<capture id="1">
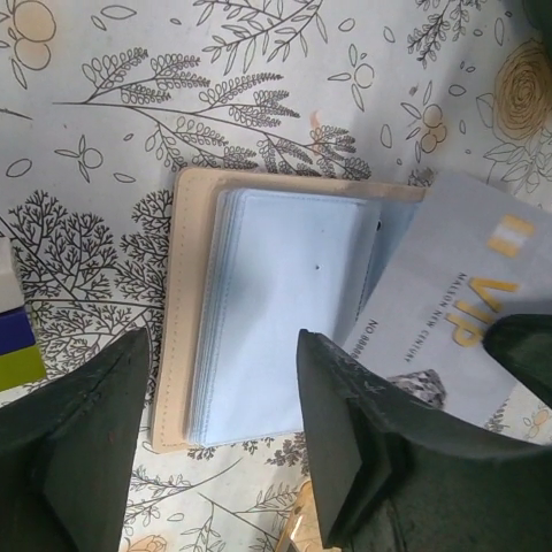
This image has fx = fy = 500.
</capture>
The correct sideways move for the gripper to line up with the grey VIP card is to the right.
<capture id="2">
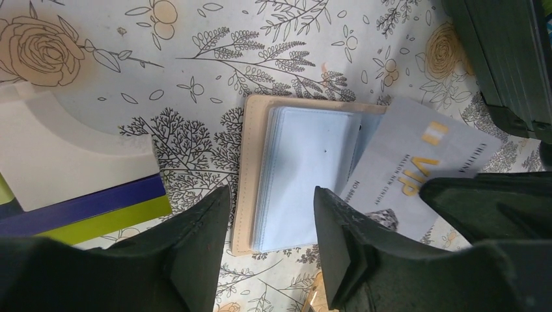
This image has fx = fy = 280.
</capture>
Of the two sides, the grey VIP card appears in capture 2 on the right.
